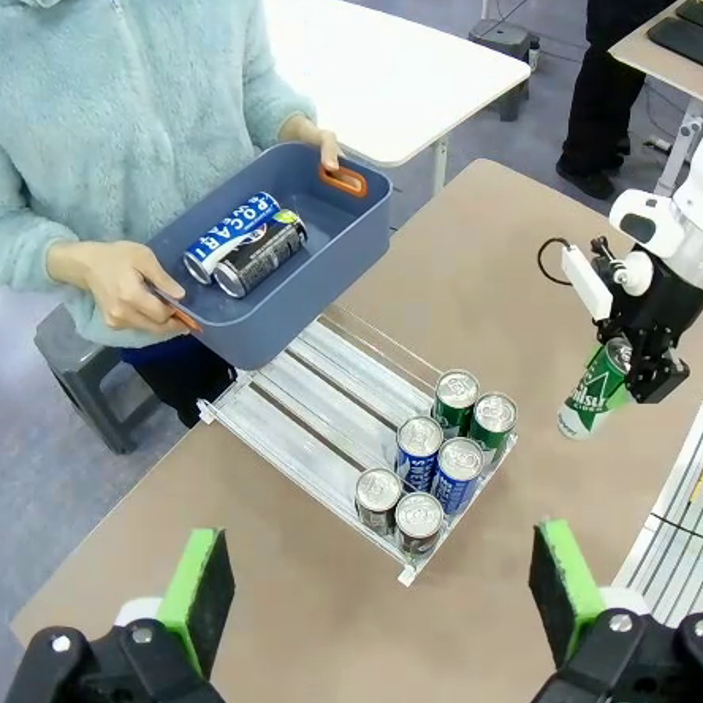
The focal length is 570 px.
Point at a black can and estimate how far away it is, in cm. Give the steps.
Pixel: (258, 258)
Opposite edges: (222, 287), (301, 221)
Span in the image = √((301 − 222)² + (287 − 221)²) = 103 px
True span ≈ 12.2 cm
Depth = focal length × true span ÷ span in the image = 570 × 12.2 ÷ 103 = 67.5 cm
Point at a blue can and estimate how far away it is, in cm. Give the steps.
Pixel: (244, 227)
Opposite edges: (190, 274), (273, 198)
Span in the image = √((273 − 190)² + (274 − 198)²) = 113 px
True span ≈ 13.8 cm
Depth = focal length × true span ÷ span in the image = 570 × 13.8 ÷ 113 = 69.6 cm
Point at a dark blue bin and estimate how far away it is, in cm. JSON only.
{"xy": [247, 330], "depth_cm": 57.0}
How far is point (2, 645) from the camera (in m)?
1.336
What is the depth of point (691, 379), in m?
0.834
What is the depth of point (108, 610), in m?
0.649
